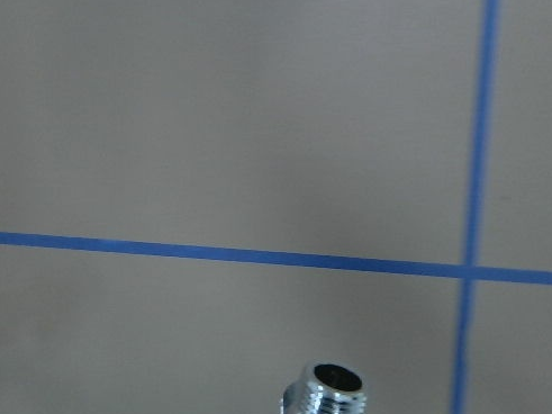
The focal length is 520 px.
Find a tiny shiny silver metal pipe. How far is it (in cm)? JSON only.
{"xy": [334, 406], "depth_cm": 14.8}
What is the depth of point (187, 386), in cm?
40.6
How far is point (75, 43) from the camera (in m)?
0.37
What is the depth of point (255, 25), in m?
0.36
